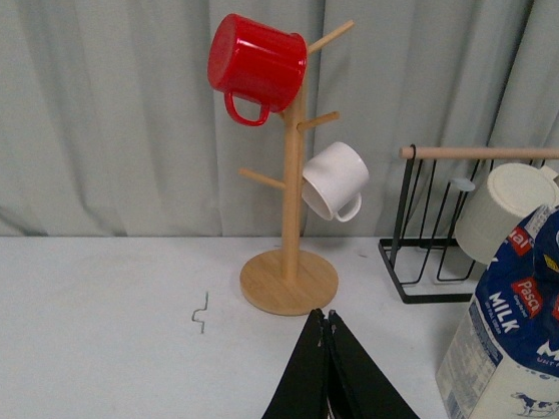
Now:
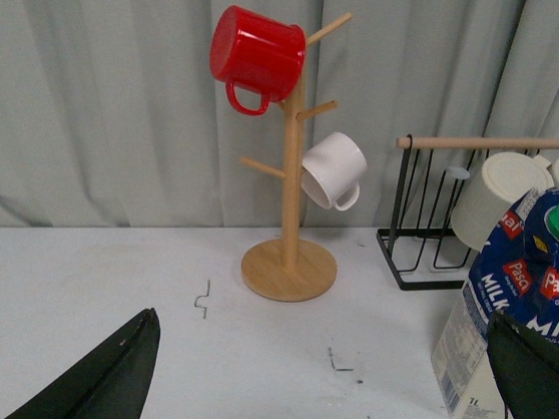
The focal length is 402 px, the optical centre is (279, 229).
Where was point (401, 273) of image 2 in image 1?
[404, 285]
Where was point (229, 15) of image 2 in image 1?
[228, 23]
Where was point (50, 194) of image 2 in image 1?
[45, 204]
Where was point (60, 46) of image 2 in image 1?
[55, 54]
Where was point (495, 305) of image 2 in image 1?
[504, 326]
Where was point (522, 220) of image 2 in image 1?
[532, 237]
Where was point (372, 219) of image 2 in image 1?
[373, 228]
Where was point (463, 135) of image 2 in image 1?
[467, 145]
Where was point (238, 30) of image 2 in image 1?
[237, 39]
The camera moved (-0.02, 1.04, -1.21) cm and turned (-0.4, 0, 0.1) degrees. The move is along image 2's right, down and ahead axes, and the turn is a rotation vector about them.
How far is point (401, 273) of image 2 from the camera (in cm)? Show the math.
Match in image 1: (404, 285)
Lens distortion: small
Without the rotation = (404, 285) rotated by (0.4, 0, -0.1) degrees = (404, 282)
Disparity in y = 282 - 273 = 9 px, too small to triangulate
Depth: about 52.9 cm
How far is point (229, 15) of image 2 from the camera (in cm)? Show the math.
Match in image 1: (228, 23)
Lens distortion: small
Without the rotation = (228, 23) rotated by (0.4, 0, -0.1) degrees = (227, 20)
Disparity in y = 20 - 15 = 5 px, too small to triangulate
Depth: about 35.0 cm
